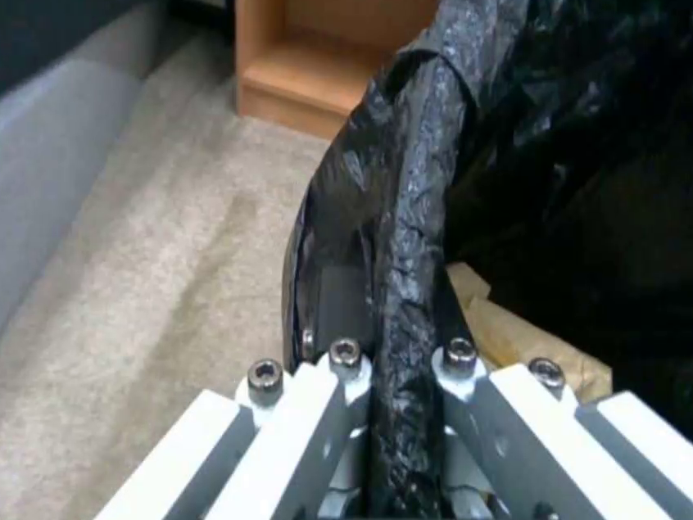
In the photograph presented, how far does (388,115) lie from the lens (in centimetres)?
13.1

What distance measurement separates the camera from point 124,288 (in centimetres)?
51.6

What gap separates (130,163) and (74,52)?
17.3cm

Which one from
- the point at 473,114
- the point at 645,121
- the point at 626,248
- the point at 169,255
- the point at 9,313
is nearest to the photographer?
the point at 473,114

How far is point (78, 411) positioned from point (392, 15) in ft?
2.881

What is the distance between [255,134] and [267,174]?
0.343ft

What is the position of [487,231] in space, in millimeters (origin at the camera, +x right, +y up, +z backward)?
(81, 13, -232)

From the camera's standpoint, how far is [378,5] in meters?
0.956

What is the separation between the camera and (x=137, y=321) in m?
0.491

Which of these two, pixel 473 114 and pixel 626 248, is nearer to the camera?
pixel 473 114

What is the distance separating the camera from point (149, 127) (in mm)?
732

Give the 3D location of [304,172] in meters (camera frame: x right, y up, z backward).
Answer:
(-0.078, 0.122, -0.739)

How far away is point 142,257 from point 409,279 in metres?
0.544

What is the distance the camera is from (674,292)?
205 mm

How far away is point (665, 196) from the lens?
193 millimetres

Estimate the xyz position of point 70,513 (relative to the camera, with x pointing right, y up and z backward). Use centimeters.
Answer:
(-25.3, -17.5, -36.1)

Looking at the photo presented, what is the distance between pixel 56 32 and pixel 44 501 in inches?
14.97

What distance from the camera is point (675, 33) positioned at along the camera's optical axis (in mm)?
166

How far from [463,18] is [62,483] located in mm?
450

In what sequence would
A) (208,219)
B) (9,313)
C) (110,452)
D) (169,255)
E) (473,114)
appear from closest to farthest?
(473,114) < (110,452) < (9,313) < (169,255) < (208,219)

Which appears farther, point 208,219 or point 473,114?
point 208,219

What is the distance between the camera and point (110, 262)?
21.13 inches

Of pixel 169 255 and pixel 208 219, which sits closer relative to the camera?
pixel 169 255
